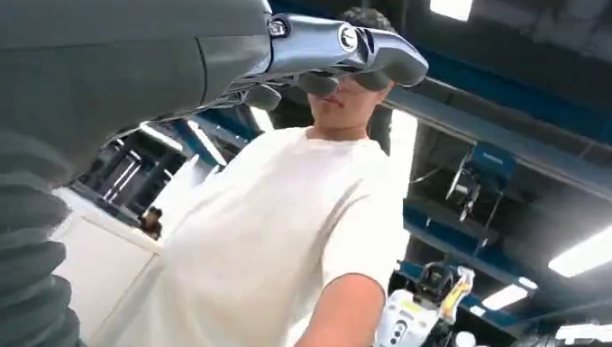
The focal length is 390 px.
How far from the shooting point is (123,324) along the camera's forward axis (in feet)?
2.102

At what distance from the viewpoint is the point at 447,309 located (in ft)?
5.939

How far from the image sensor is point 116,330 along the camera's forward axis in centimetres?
63.5

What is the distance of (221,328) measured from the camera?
2.110ft

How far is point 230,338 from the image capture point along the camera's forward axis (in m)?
0.644

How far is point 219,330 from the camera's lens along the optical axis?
2.110ft

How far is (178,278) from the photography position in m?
0.664

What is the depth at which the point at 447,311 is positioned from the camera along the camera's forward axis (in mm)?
1810
